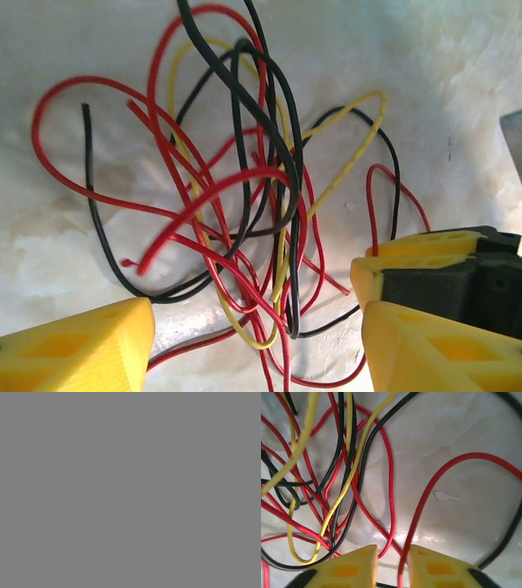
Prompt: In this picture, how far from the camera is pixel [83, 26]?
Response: 15.1 cm.

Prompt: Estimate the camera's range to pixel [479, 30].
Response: 28.0 cm from the camera.

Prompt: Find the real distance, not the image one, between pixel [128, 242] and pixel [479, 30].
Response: My estimate is 33.5 cm.

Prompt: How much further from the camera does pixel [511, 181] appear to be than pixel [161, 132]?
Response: Depth difference is 14.8 cm.

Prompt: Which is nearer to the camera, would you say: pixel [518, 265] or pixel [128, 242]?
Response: Looks like pixel [518, 265].

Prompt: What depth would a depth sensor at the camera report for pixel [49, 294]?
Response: Somewhere near 15.1 cm.

